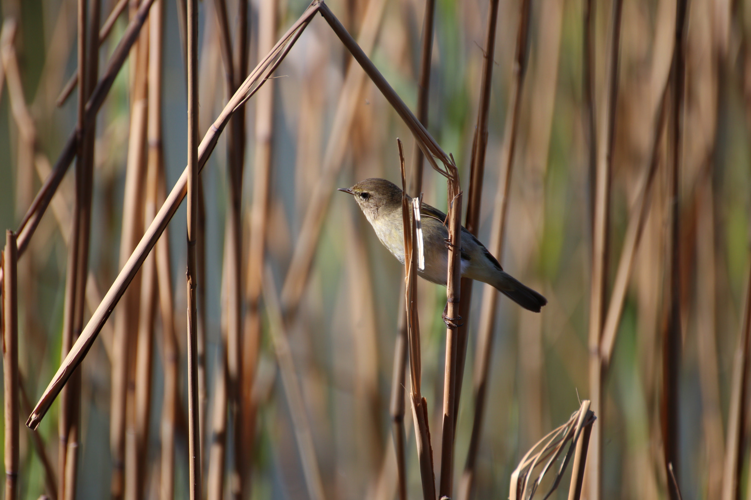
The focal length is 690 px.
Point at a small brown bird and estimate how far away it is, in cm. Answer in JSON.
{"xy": [435, 243], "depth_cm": 32.3}
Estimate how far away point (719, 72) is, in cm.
32.3
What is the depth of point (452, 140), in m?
0.299
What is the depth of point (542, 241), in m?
0.375
